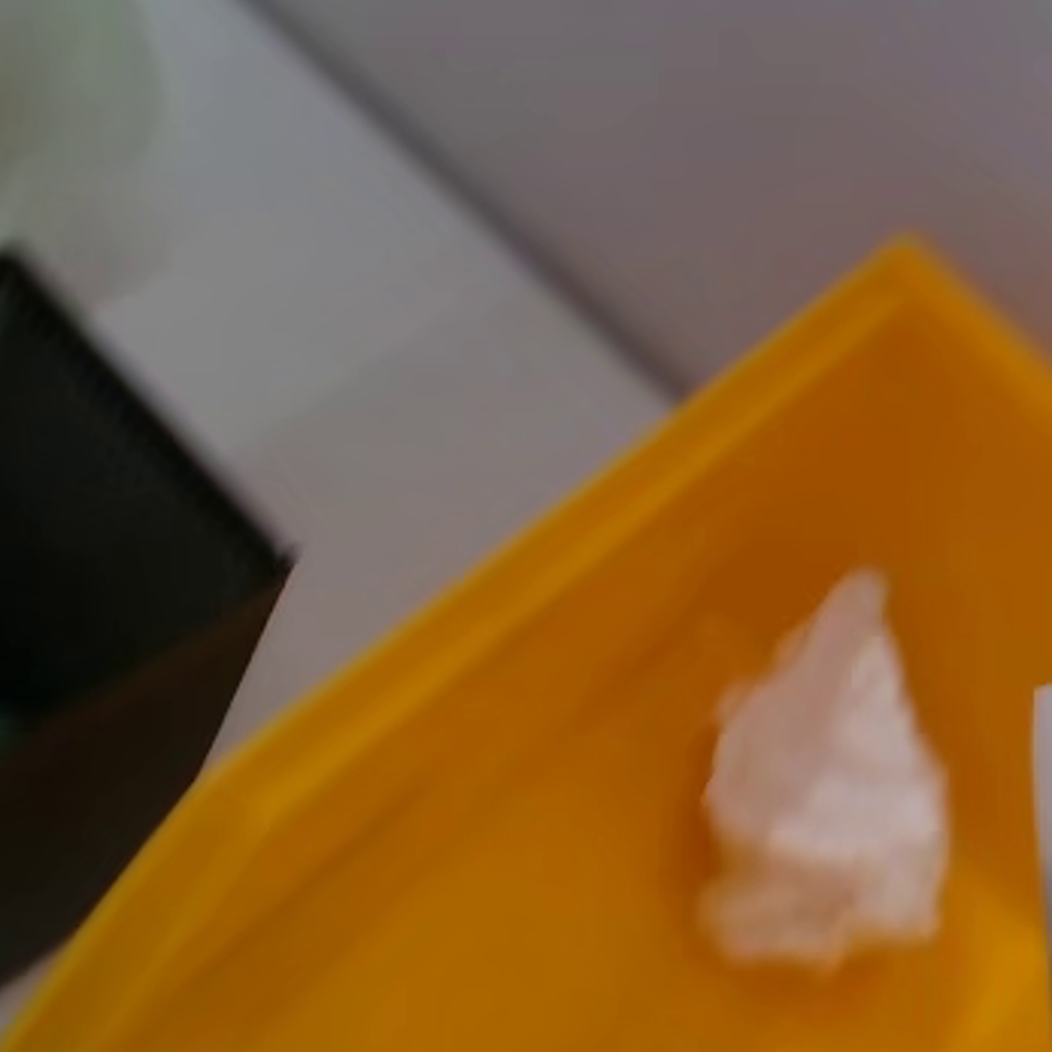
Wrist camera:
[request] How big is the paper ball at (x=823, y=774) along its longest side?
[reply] 7.5 centimeters.
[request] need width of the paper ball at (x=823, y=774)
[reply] 4.8 centimeters.
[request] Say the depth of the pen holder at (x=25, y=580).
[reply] 33.0 centimeters.
